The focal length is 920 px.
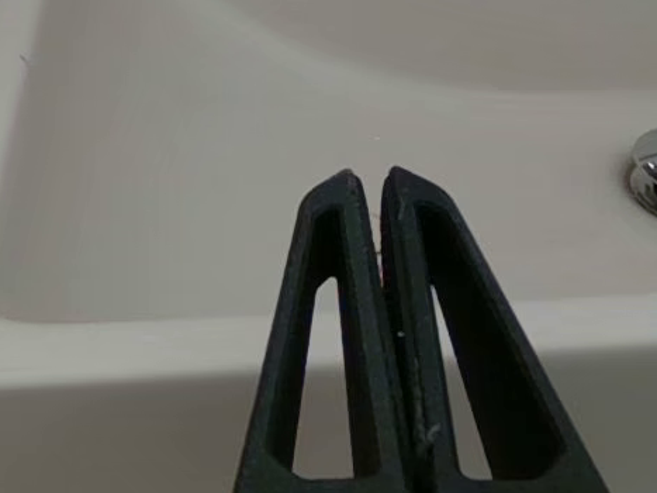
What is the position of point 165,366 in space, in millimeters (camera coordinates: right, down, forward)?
(-30, 22, 164)

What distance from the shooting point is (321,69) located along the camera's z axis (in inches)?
18.20

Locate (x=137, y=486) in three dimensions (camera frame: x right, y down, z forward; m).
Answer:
(-0.038, 0.048, 0.179)

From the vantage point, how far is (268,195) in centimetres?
37.0

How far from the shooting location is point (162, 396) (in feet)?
0.544

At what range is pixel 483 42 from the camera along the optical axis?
0.475 metres

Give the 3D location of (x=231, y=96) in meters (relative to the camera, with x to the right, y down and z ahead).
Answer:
(-0.045, -0.069, 0.419)

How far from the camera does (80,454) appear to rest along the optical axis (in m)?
0.172

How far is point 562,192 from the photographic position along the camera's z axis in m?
0.424

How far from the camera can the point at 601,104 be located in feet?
1.609

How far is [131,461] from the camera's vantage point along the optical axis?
0.175 m

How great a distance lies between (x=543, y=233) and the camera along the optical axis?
39.5cm

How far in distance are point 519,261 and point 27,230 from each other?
0.223m

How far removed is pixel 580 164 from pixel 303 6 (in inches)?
6.16
